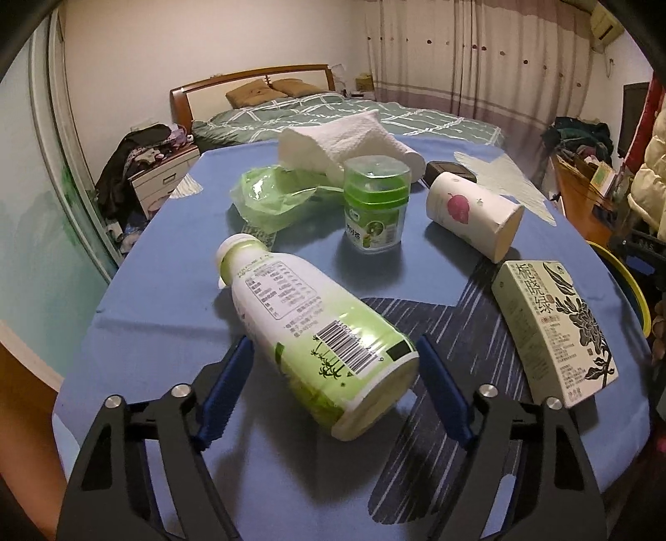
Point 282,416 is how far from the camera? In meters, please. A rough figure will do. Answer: Point 282,416 sits 0.13 meters from the camera.
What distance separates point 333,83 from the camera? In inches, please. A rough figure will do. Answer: The depth of point 333,83 is 100 inches.
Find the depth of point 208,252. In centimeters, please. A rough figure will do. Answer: Point 208,252 has a depth from the camera of 23 centimeters.
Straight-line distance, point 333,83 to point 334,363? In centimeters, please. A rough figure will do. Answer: Point 334,363 lies at a distance from point 333,83 of about 345 centimeters.
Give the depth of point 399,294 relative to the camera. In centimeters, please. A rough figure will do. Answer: Along the camera's viewing axis, point 399,294 is 19 centimeters out.
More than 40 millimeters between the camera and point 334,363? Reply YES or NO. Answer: YES
